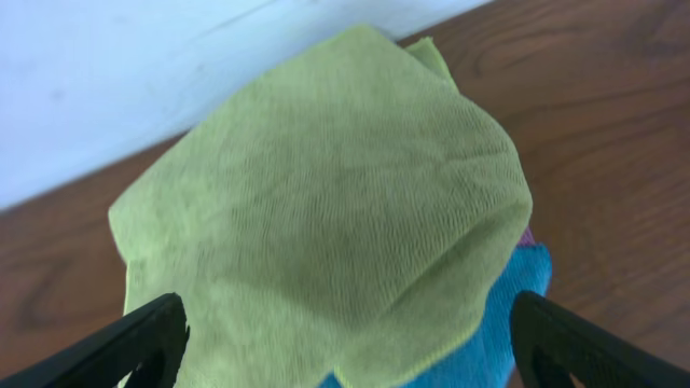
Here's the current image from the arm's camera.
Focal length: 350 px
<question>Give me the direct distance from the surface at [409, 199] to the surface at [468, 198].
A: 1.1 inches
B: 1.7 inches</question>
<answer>A</answer>
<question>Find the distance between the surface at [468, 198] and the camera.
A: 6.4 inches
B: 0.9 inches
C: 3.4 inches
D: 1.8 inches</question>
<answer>A</answer>
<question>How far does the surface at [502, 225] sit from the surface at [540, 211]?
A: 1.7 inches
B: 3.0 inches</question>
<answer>B</answer>
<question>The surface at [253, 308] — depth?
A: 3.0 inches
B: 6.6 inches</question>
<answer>B</answer>
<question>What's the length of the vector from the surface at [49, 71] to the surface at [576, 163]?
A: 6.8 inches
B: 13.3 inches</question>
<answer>B</answer>
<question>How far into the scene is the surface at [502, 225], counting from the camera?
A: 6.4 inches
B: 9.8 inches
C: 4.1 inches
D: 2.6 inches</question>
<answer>A</answer>
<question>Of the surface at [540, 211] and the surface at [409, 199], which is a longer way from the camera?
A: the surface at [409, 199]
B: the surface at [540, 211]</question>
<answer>B</answer>
